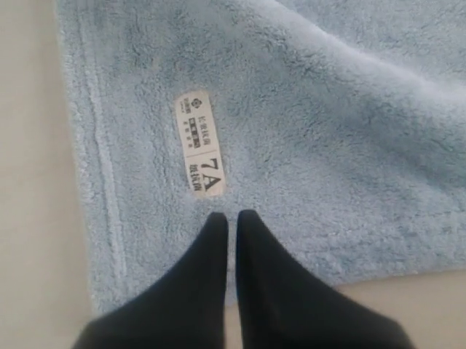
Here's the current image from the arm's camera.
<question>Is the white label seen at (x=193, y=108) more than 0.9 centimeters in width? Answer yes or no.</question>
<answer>Yes</answer>
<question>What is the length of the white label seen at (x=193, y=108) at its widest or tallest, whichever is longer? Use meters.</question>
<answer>0.06</answer>
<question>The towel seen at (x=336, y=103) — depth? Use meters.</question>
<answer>0.18</answer>
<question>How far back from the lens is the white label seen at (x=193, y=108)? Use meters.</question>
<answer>0.20</answer>
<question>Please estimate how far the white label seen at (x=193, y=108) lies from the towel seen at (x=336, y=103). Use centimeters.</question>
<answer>8</answer>
